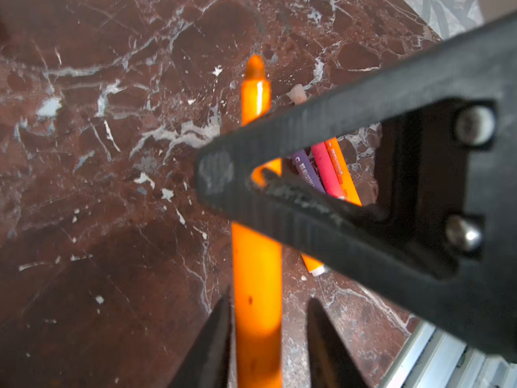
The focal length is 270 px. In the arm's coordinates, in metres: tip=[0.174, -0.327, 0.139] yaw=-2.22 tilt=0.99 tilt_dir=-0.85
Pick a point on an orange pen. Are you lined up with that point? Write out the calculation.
Orange pen: pixel (258, 290)
Going straight down, the gripper lands at: (266, 316)
Error right in the picture ~ -0.008 m
Error up in the picture ~ 0.006 m
Picture right, in the arm's axes = (cos(yaw), sin(yaw)) = (cos(-2.22), sin(-2.22)) = (-0.605, -0.797)
Picture up, in the arm's axes = (-sin(yaw), cos(yaw)) = (0.797, -0.605)
Move = error right * picture right + error up * picture up = -0.008 * (-0.605, -0.797) + 0.006 * (0.797, -0.605) = (0.010, 0.003) m
Target = tip + move = (0.174, -0.327) + (0.010, 0.003) = (0.184, -0.324) m
Distance to move = sqrt(0.010**2 + 0.003**2) = 0.010 m
Lined up (within 0.02 m)? 0.010 < 0.02, so yes
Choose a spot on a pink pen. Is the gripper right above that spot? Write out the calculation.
Pink pen: pixel (329, 179)
Going straight down, the gripper lands at: (266, 316)
Error right in the picture ~ 0.101 m
Error up in the picture ~ 0.112 m
Picture right, in the arm's axes = (cos(yaw), sin(yaw)) = (cos(-2.22), sin(-2.22)) = (-0.605, -0.797)
Picture up, in the arm's axes = (-sin(yaw), cos(yaw)) = (0.797, -0.605)
Move = error right * picture right + error up * picture up = 0.101 * (-0.605, -0.797) + 0.112 * (0.797, -0.605) = (0.028, -0.148) m
Target = tip + move = (0.174, -0.327) + (0.028, -0.148) = (0.202, -0.475) m
Distance to move = sqrt(0.028**2 + (-0.148)**2) = 0.151 m
Lined up (within 0.02 m)? 0.151 >= 0.02, so no
